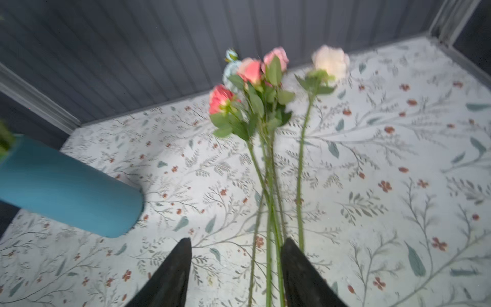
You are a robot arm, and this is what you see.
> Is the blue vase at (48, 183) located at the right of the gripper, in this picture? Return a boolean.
False
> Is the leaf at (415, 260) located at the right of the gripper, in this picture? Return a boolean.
True
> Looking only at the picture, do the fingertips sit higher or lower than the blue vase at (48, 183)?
The fingertips are lower in the picture.
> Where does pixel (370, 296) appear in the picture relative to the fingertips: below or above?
Pixel (370, 296) appears below the fingertips in the picture.
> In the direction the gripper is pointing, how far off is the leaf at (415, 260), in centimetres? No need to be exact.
I'd say 7 centimetres.
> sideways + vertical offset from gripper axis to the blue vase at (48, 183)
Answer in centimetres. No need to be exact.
Go 25 centimetres to the left and 6 centimetres down.
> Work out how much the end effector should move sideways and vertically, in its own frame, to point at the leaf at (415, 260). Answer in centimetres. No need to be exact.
To center the leaf at (415, 260) on the tool axis, the gripper moves 22 centimetres to the right and 12 centimetres down.
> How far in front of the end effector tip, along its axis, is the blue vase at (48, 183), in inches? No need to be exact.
That'd be 5 inches.
